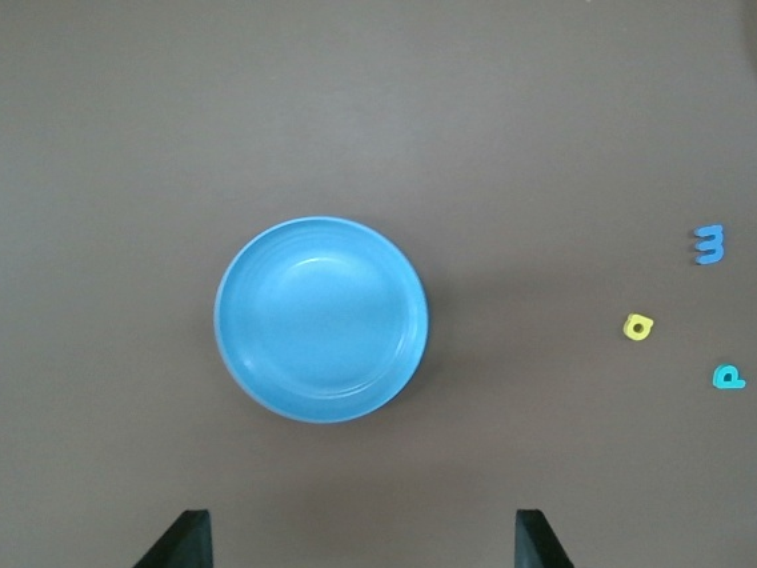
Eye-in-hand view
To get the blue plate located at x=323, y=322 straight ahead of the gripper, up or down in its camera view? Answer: up
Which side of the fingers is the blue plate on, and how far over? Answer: 6.2 centimetres to the left
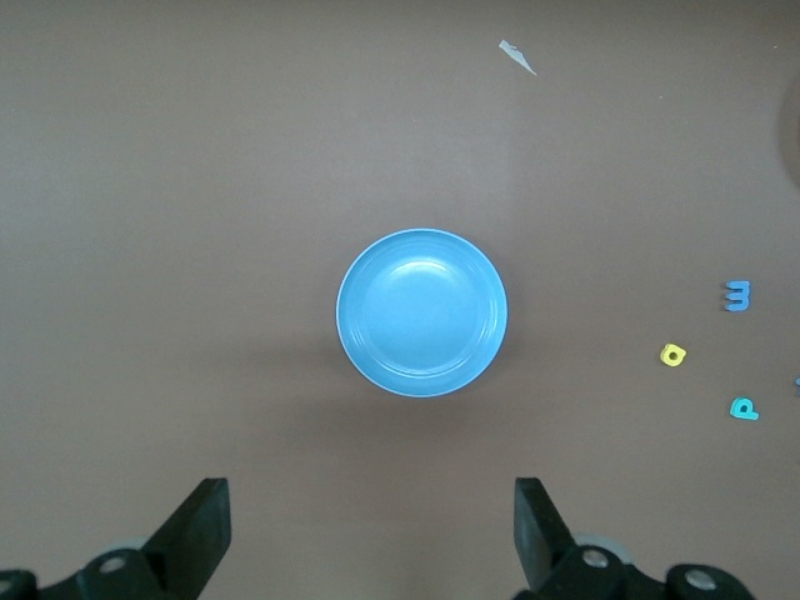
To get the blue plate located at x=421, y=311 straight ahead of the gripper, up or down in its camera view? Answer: up
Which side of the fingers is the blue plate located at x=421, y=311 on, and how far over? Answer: 3.1 centimetres to the right
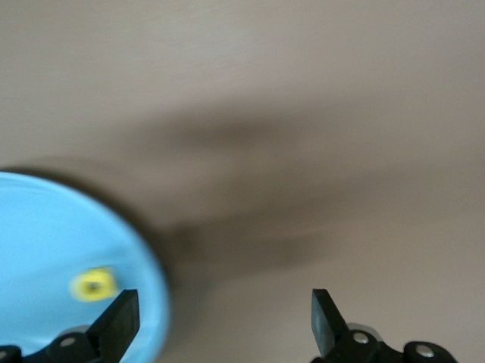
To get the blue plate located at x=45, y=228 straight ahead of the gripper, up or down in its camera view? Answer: up
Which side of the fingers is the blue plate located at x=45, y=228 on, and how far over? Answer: 12.9 centimetres to the left
